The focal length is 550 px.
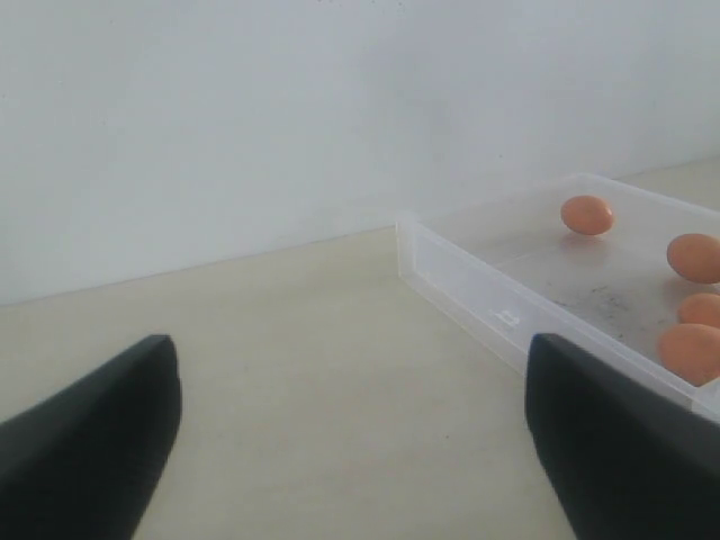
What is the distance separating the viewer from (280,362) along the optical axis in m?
0.478

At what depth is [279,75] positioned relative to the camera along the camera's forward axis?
23.08 inches

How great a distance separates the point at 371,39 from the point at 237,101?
15.7cm

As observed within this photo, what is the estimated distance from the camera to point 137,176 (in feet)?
1.951

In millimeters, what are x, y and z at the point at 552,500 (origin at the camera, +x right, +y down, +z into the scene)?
(114, 149, 327)

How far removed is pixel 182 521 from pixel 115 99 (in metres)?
0.402

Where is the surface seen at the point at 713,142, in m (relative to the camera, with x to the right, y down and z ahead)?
(0.502, -0.145, 0.789)

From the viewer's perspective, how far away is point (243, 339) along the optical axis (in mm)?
519

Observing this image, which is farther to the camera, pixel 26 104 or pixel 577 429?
pixel 26 104

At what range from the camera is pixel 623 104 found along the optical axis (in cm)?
72.0

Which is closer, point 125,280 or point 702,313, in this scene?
point 702,313

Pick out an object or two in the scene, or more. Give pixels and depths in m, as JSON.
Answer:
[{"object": "pale wall", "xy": [281, 111], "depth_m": 0.604}]

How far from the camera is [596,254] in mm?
579

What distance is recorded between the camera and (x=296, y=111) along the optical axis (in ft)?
1.994

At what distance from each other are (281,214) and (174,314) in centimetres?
16.9

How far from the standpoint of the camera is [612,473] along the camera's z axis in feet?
0.277

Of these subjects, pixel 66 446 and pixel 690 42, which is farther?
pixel 690 42

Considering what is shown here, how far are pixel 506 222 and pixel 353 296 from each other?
0.639 feet
